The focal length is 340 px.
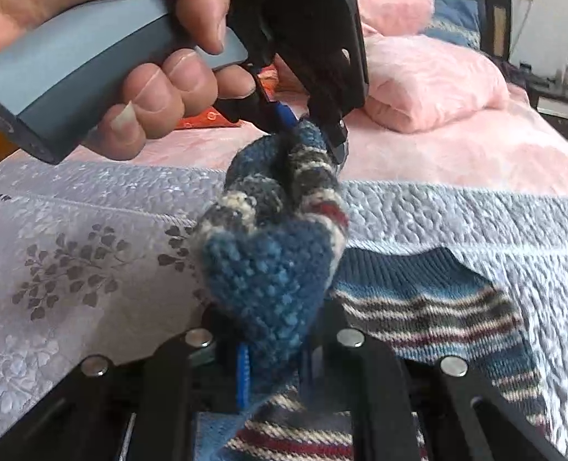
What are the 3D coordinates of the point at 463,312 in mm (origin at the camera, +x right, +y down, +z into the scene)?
(182, 88, 304)

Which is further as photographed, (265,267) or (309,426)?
(309,426)

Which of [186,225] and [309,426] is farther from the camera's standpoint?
[186,225]

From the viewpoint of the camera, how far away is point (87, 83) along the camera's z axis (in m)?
0.080

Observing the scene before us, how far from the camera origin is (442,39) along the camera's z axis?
3.538 feet

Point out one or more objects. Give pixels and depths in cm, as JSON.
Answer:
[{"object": "grey quilted bedspread", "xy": [40, 271], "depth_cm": 38.7}, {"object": "striped knitted garment", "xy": [430, 316], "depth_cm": 29.0}]

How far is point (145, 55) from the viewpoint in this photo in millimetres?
94

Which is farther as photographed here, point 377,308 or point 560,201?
point 560,201

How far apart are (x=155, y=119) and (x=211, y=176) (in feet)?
1.598

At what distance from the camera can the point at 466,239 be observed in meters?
0.416

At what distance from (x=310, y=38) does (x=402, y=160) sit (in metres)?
0.506

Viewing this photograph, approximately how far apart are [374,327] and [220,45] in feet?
0.853

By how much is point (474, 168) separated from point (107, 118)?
0.648m

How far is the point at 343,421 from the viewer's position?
0.228 m

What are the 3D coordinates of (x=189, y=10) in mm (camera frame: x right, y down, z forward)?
(-33, -75, 95)

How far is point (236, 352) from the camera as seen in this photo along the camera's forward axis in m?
0.085

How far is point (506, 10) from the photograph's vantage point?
109.8cm

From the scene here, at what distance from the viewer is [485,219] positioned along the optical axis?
1.443 feet
